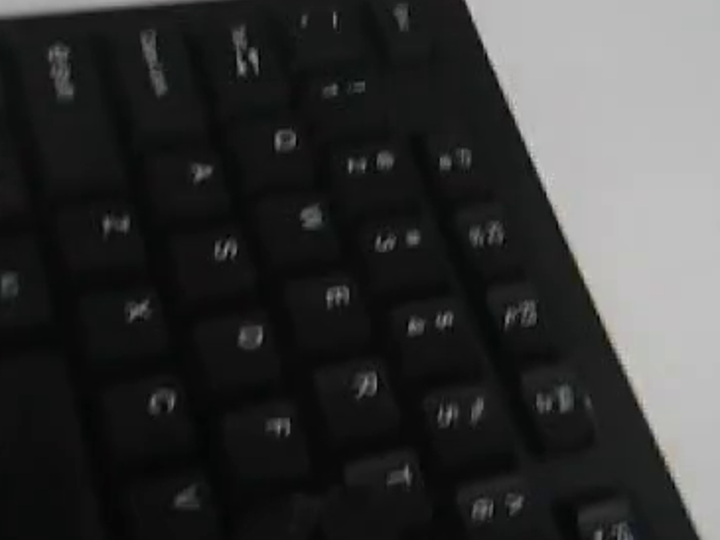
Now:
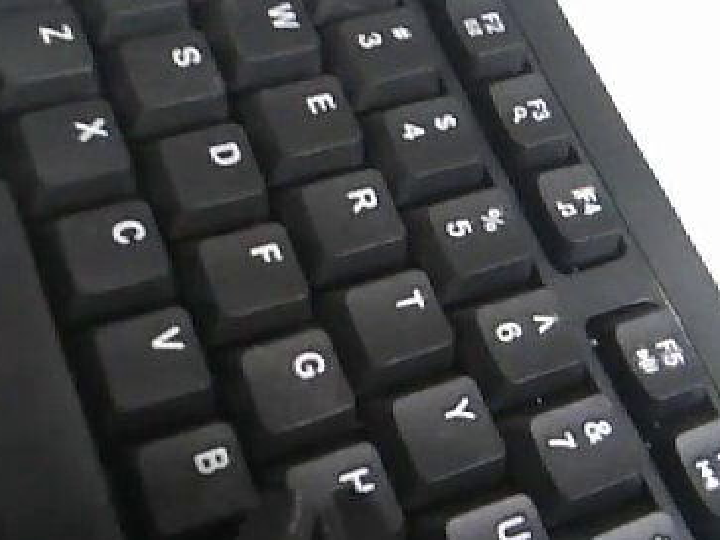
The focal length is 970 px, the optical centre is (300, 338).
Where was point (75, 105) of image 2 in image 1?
[126, 289]
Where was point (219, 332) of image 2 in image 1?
[234, 498]
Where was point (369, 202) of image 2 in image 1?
[370, 390]
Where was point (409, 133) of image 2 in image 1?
[412, 328]
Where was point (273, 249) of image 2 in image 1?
[285, 424]
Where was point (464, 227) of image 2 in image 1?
[452, 413]
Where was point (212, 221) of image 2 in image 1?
[233, 397]
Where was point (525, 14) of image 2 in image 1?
[519, 221]
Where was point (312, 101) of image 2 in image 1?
[330, 296]
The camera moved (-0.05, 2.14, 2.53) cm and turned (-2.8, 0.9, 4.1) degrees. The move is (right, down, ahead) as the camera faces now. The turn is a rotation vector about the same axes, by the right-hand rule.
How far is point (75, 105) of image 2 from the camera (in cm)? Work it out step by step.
In image 1: (126, 289)
Lens distortion: small
Corrected for the turn = (126, 289) rotated by (2.8, -0.9, -4.1) degrees = (105, 254)
Shift in y = 254 - 105 = 149 px
Pixels from centre = 254 - 338 = -84 px
Depth = (focal length * move down - pixels from centre * move ahead) / shift = (970 * 2.14 - (-84) * 2.53) / 149 = (2075.8 - (-212.52)) / 149 = 2288.32 / 149 = 15.4 cm
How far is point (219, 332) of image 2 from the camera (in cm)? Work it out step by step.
In image 1: (234, 498)
Lens distortion: small
Corrected for the turn = (234, 498) rotated by (2.8, -0.9, -4.1) degrees = (229, 455)
Shift in y = 455 - 332 = 123 px
Pixels from centre = 455 - 338 = 117 px
Depth = (focal length * move down - pixels from centre * move ahead) / shift = (970 * 2.14 - 117 * 2.53) / 123 = (2075.8 - 296.01) / 123 = 1779.79 / 123 = 14.5 cm
